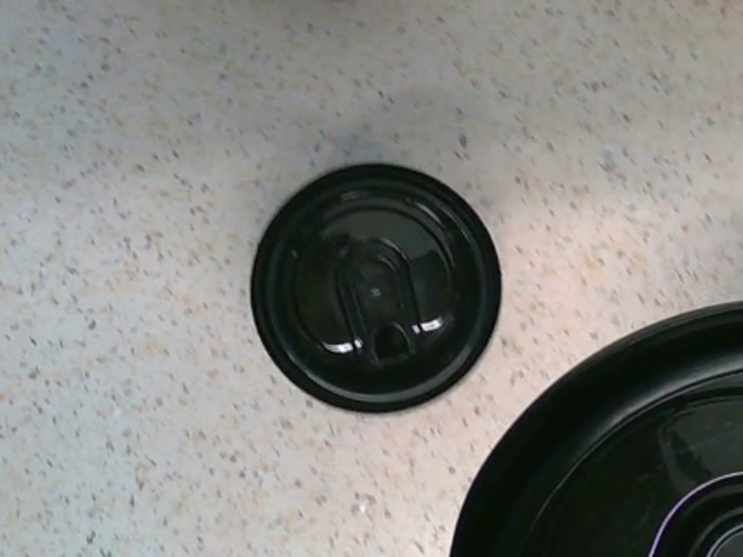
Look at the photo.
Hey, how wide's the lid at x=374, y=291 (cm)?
About 8.8 centimetres.
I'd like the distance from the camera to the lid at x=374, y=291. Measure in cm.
About 25.8 centimetres.
